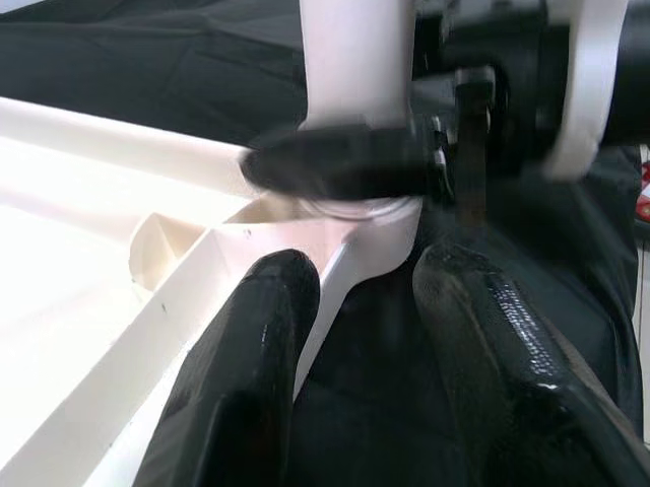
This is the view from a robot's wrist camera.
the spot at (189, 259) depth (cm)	15.4
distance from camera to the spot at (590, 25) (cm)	10.1
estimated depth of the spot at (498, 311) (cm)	6.5
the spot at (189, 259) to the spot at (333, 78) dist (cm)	8.4
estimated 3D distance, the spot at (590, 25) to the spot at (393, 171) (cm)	6.1
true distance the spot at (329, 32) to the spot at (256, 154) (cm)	4.8
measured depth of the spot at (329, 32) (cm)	13.9
